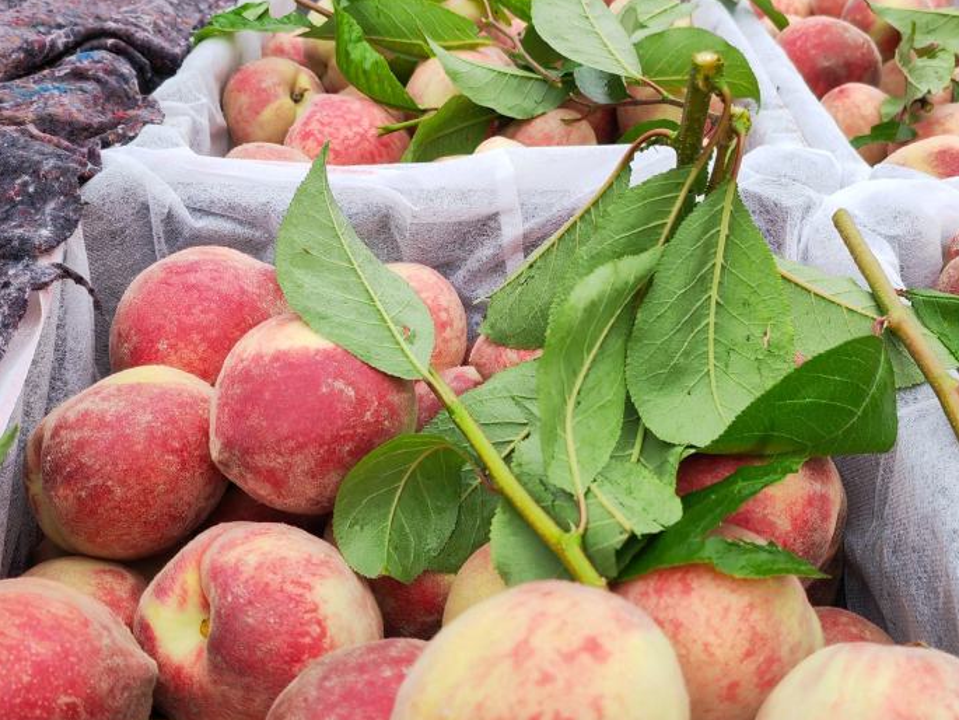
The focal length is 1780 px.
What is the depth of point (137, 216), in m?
0.719
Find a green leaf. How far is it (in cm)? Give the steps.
Location: (709, 325)
Endpoints: (685, 441), (735, 188)
Span in the image = √((735 - 685)² + (441 - 188)²) = 258 px
True span ≈ 7.9 cm
Distance = focal length · true span / span in the image = 1780 · 7.9 / 258 = 54.5 cm
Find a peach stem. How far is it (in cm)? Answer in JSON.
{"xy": [910, 338], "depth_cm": 56.7}
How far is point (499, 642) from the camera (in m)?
0.433
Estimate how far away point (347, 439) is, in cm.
56.4
